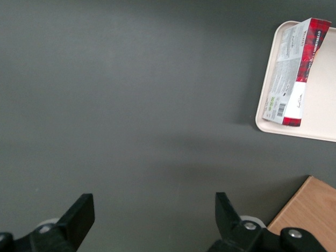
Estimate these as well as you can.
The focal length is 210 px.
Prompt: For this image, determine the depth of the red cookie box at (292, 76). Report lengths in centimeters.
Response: Around 44.3 centimeters

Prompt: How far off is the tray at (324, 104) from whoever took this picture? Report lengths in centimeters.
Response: Around 52.8 centimeters

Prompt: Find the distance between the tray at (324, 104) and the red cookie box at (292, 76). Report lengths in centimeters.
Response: Around 16.5 centimeters

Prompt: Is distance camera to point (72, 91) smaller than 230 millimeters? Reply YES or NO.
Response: NO

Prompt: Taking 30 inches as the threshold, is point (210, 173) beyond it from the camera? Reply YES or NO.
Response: NO

